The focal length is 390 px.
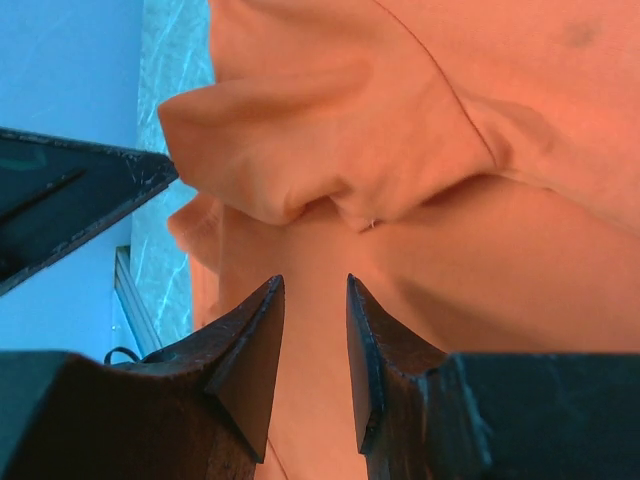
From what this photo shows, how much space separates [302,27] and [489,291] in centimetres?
14.0

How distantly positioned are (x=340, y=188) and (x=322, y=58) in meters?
0.069

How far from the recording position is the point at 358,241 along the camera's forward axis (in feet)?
0.579

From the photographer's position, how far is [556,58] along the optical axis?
0.352 feet

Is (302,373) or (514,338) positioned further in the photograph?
(302,373)

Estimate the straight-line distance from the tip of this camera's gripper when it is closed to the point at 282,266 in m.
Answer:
0.080

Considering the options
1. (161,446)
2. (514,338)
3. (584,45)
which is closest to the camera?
(161,446)

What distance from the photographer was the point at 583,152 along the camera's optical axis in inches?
4.12

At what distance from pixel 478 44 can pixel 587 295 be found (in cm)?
8.2

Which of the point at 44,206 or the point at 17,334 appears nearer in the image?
the point at 44,206

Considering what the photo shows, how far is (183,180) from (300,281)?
8.6 centimetres

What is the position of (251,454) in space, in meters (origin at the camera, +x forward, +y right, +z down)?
(0.095, -0.019, 0.053)

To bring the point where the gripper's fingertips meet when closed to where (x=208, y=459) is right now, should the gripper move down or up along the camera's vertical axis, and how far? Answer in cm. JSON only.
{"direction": "down", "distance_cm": 2.1}

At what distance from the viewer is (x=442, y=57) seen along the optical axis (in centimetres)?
13.1

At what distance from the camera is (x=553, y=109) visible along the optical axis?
0.357ft

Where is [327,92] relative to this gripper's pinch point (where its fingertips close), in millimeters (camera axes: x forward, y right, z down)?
(17, 5, -80)

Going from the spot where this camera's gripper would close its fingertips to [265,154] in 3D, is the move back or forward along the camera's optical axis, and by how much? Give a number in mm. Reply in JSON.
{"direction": "forward", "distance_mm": 33}

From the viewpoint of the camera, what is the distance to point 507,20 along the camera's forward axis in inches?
4.58

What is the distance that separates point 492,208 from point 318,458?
173mm

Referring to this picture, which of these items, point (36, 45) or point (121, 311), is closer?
point (36, 45)

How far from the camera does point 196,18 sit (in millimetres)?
287

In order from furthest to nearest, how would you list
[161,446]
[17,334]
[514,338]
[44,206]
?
[17,334], [44,206], [514,338], [161,446]

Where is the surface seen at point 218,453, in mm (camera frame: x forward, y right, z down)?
(72, -20, 40)

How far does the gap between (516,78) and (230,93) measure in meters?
0.129

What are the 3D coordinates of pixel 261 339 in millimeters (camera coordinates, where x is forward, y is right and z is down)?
(107, -18, 28)

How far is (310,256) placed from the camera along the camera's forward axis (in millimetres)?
205

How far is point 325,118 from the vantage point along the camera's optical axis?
169 millimetres
